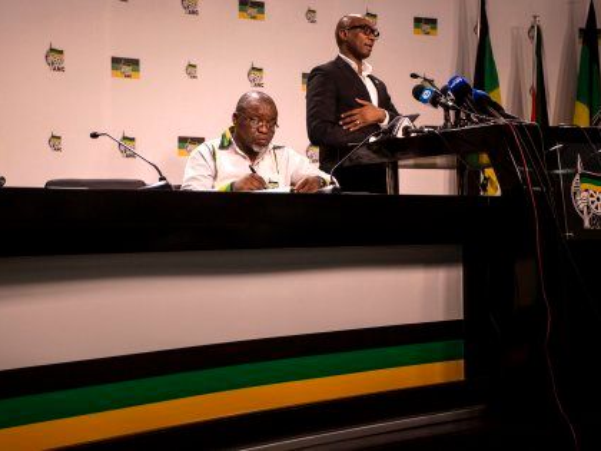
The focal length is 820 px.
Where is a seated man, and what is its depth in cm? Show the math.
Position in the image: (251, 155)
Edge pixels: (192, 152), (328, 175)
Span in the image = sqrt((328 - 192)**2 + (175 - 152)**2) = 138 px
Actual span ~ 62.9 cm
Distance from the camera = focal length * actual span / span in the image = 820 * 62.9 / 138 = 373.8 cm
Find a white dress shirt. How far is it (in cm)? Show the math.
Position in the image: (238, 165)
Edge pixels: (186, 165), (328, 175)
Span in the image = sqrt((328 - 186)**2 + (175 - 165)**2) = 142 px
Actual span ~ 65.3 cm
Distance from the camera = focal length * actual span / span in the image = 820 * 65.3 / 142 = 377.1 cm
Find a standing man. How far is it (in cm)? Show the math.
Position in the image: (348, 102)
Edge pixels: (348, 189), (349, 15)
Span in the image = sqrt((349 - 348)**2 + (189 - 15)**2) = 174 px
Actual span ~ 78.5 cm
Distance from the camera = focal length * actual span / span in the image = 820 * 78.5 / 174 = 369.9 cm
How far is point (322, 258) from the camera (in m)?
2.44
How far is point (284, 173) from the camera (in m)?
3.81
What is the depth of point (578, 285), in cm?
247.0
